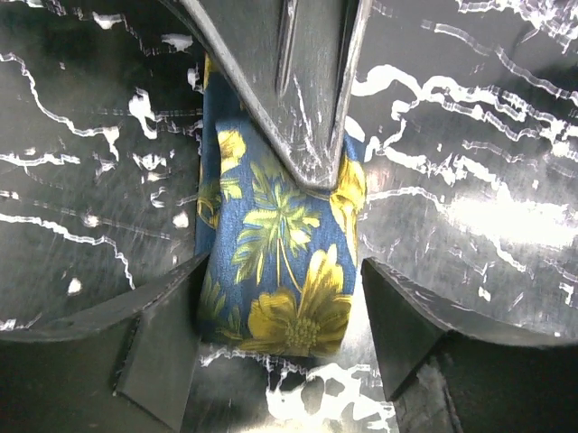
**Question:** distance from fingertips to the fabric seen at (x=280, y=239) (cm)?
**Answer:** 4.1

